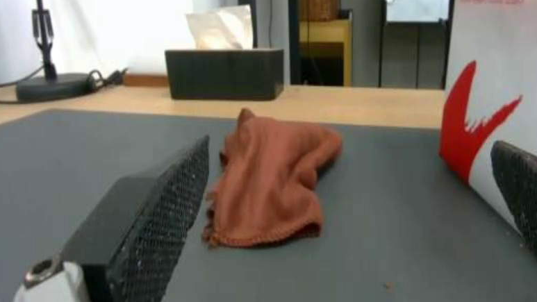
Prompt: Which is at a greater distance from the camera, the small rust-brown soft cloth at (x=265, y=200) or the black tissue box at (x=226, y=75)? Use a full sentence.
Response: Of the small rust-brown soft cloth at (x=265, y=200) and the black tissue box at (x=226, y=75), the one sitting further away is the black tissue box.

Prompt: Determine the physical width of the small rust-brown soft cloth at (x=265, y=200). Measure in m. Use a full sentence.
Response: The physical width of the small rust-brown soft cloth at (x=265, y=200) comes out to 0.089 metres.

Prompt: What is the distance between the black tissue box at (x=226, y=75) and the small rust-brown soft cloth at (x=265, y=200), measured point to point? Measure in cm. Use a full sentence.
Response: The black tissue box at (x=226, y=75) and the small rust-brown soft cloth at (x=265, y=200) are 44.6 centimetres apart.

